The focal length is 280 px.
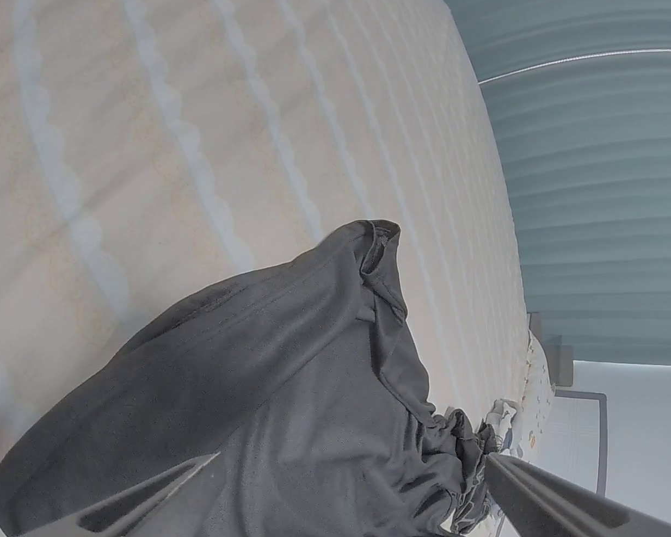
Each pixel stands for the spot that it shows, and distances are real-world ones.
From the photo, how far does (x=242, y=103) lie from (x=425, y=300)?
30.5 centimetres

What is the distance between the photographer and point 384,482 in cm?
24.6

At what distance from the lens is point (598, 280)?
1.175m

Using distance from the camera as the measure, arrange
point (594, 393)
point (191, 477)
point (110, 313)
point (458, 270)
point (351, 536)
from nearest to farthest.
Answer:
point (191, 477) → point (110, 313) → point (351, 536) → point (458, 270) → point (594, 393)

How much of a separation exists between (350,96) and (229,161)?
0.180 m

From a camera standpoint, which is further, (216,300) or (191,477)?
(216,300)

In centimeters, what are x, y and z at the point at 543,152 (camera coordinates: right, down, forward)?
(97.0, -60.2, 113.1)

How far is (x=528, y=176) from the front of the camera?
4.010ft

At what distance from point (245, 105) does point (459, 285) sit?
422 mm

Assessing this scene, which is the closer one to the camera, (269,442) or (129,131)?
(129,131)

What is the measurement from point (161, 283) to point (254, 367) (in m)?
0.074

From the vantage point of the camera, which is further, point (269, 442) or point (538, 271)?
point (538, 271)

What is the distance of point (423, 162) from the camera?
1.352ft

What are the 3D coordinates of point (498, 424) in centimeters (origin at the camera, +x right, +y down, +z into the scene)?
(40.0, 36.7, 55.2)

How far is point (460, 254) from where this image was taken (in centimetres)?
49.0

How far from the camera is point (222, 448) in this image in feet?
0.467

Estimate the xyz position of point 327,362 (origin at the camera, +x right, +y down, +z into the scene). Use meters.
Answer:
(-0.007, 0.075, 0.220)

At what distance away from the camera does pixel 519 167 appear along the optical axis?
123.2cm

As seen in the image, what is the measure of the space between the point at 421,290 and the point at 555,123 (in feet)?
4.383

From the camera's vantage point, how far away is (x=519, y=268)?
43.02 inches

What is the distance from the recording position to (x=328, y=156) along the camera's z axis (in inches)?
10.16

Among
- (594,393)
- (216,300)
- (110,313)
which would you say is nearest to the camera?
(110,313)

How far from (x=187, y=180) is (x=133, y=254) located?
0.181ft
